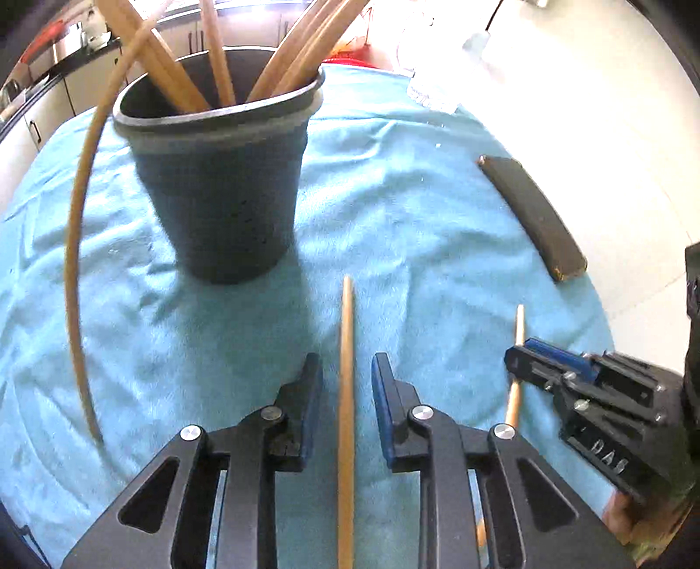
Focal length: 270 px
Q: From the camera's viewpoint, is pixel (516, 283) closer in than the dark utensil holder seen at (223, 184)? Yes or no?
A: no
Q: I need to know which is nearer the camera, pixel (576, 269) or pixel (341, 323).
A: pixel (341, 323)
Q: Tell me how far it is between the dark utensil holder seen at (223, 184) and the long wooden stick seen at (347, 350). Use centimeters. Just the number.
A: 9.4
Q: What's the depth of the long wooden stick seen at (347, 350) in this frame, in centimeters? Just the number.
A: 13.2
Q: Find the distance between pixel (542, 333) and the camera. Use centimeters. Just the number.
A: 16.7
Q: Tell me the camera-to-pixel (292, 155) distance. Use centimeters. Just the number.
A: 9.0
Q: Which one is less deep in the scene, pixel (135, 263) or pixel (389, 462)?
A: pixel (389, 462)
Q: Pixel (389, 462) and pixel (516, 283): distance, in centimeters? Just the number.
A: 17.5
